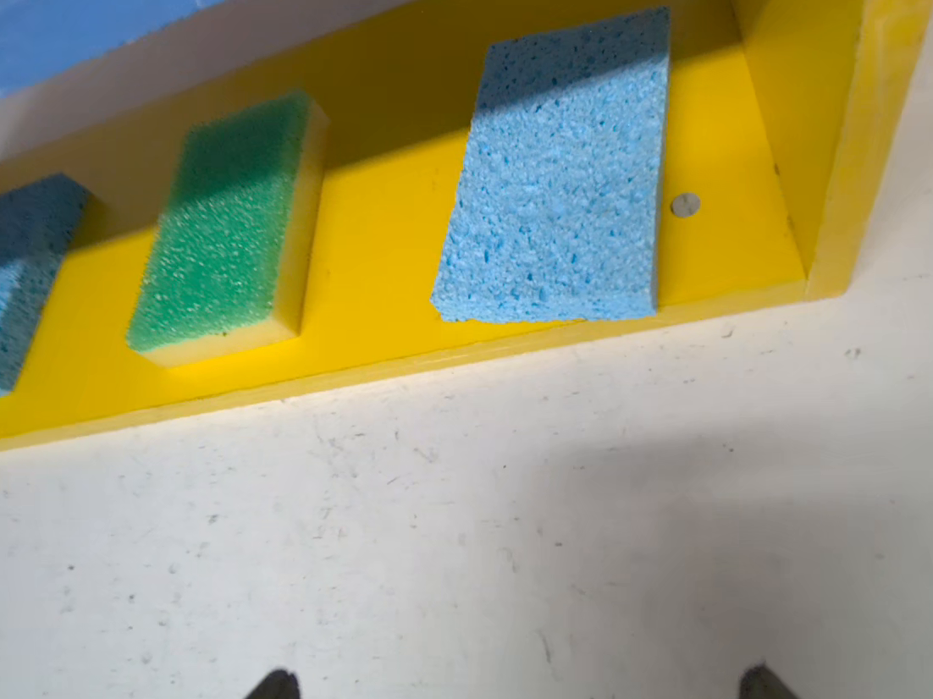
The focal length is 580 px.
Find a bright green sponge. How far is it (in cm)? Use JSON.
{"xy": [226, 273], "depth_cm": 22.8}
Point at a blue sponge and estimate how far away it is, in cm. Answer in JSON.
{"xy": [553, 227], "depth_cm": 19.4}
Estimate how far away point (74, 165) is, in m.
0.346
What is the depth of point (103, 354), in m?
0.265
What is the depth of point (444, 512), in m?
0.193
